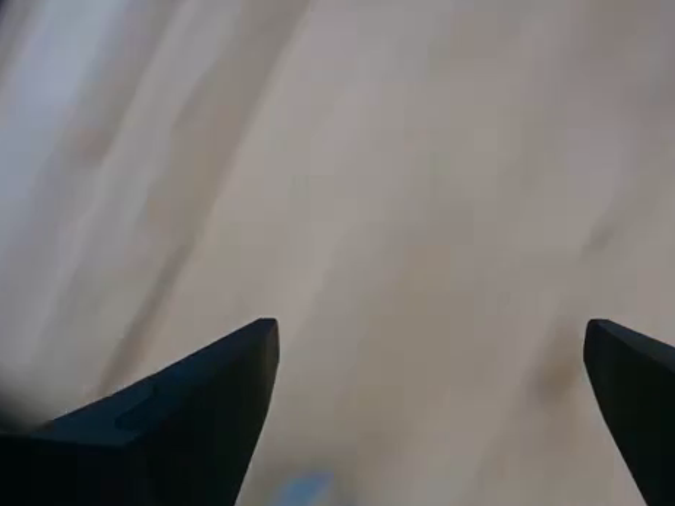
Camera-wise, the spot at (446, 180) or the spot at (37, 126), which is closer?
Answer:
The spot at (446, 180).
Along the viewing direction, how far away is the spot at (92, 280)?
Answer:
35.4 cm.
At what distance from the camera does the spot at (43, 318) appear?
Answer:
36.2 cm.
